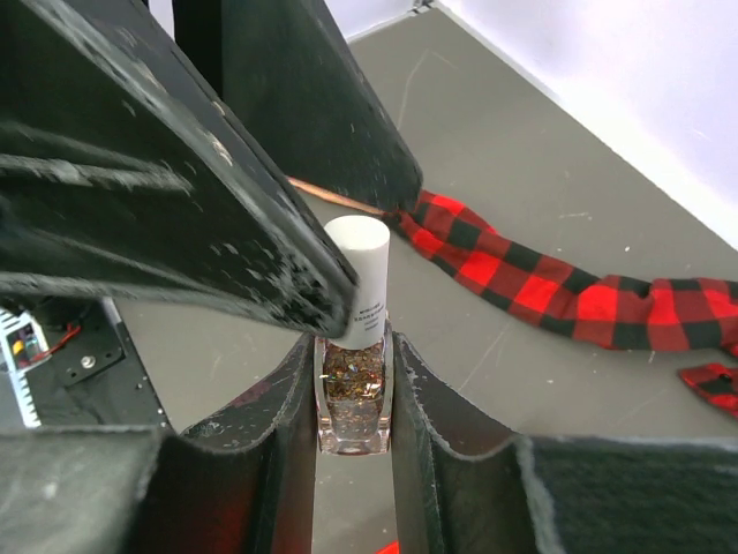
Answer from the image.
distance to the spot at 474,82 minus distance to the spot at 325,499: 0.29 meters.
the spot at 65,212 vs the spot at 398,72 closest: The spot at 65,212.
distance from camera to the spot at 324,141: 0.13 meters.
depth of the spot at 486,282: 0.55 meters.
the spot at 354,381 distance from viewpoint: 0.11 meters.
